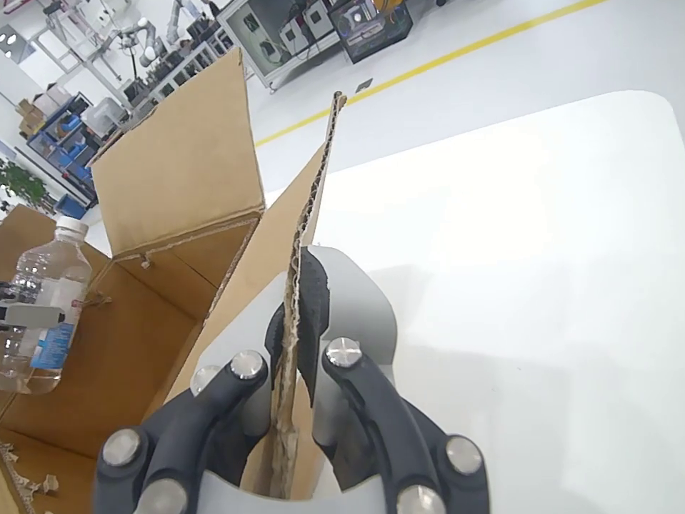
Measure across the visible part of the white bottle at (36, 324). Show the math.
Physical size: about 18.4 cm
Edge pixels: (16, 392), (69, 217)
Apparent size = sqrt((69 - 16)^2 + (392 - 217)^2) = 183 px
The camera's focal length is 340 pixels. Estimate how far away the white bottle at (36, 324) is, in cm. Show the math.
Distance from the camera = focal length * physical size / apparent size = 340 * 18.4 / 183 = 34.2 cm
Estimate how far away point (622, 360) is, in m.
0.198
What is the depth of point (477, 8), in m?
1.973
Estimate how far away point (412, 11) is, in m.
2.568
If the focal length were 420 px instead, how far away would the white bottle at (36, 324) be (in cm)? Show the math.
Distance from the camera = focal length * physical size / apparent size = 420 * 18.4 / 183 = 42.2 cm
